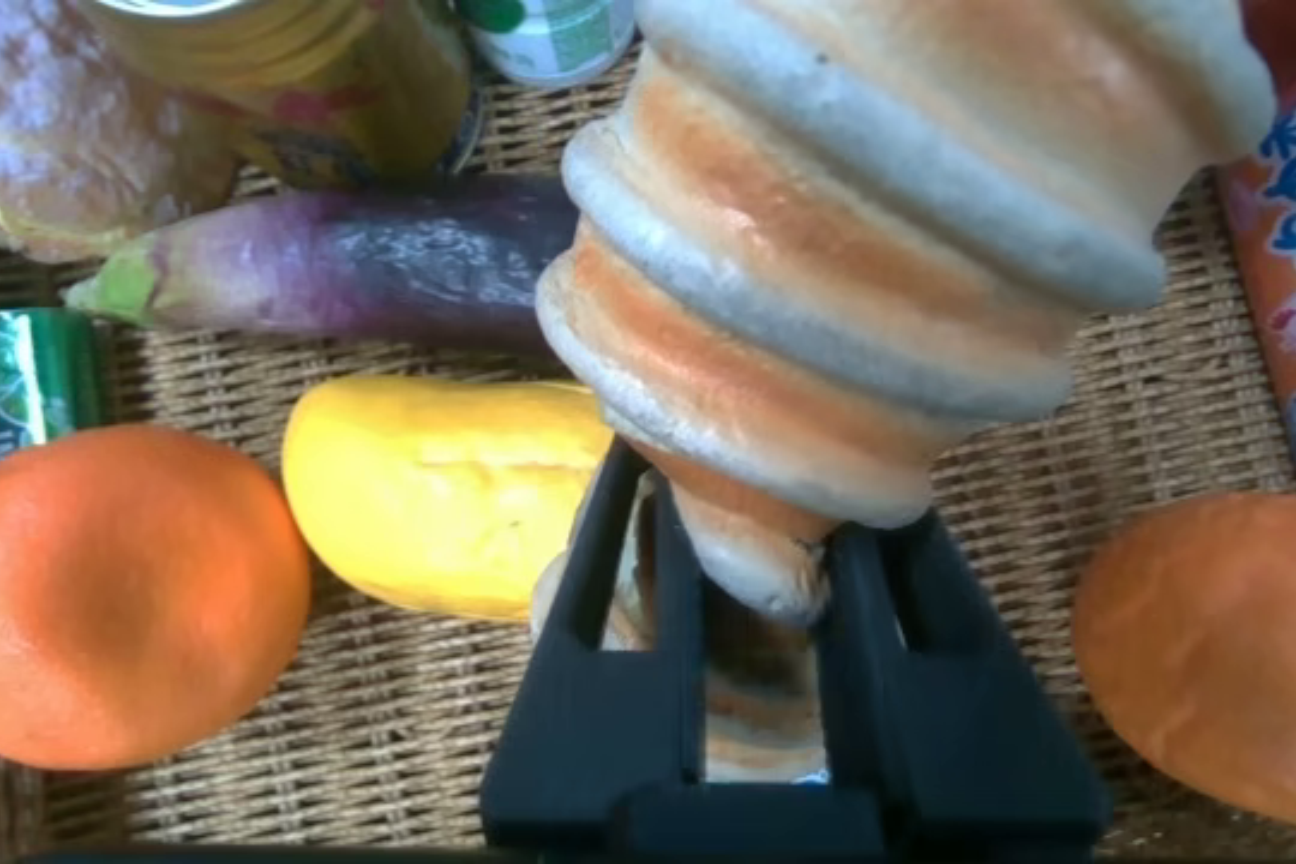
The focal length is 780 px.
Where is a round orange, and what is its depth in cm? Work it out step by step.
Position in the image: (118, 584)
Endpoints: (116, 428), (116, 766)
Apparent size = 766 - 428 = 338 px
True size ~ 7.2 cm
Distance from the camera = focal length * true size / apparent size = 780 * 7.2 / 338 = 16.6 cm
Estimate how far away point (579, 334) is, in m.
0.090
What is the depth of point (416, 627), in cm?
21.5
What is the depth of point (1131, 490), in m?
0.221
